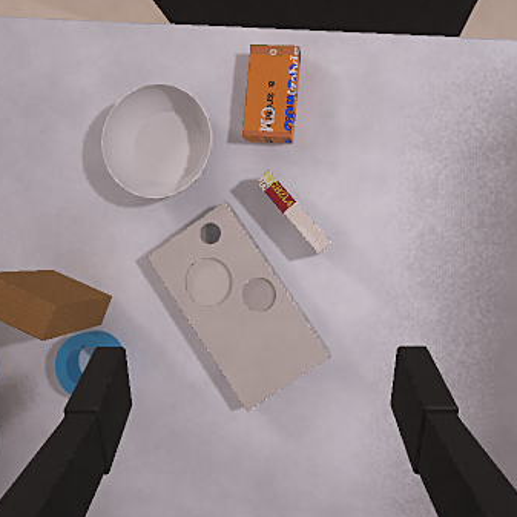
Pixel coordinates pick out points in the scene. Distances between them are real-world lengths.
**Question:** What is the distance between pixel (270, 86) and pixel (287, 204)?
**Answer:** 91 millimeters.

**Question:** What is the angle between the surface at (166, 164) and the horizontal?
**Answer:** 0°.

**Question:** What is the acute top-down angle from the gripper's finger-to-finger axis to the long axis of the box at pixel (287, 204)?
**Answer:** 50°.

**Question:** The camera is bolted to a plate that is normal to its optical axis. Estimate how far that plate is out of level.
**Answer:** 10°.

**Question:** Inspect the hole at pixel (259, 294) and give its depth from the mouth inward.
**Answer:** 3 millimeters.

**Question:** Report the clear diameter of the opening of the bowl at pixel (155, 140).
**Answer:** 83 millimeters.

